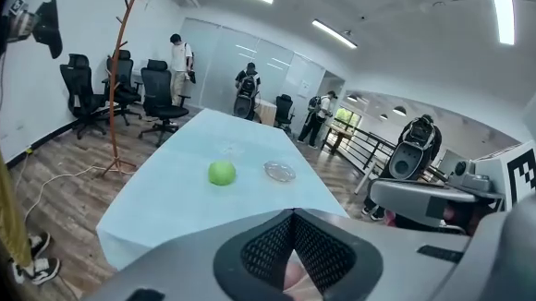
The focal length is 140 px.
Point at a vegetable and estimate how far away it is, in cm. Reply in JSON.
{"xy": [223, 174], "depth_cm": 44.0}
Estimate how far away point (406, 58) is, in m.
2.51
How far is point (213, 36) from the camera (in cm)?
279.9
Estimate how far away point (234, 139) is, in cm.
81.1
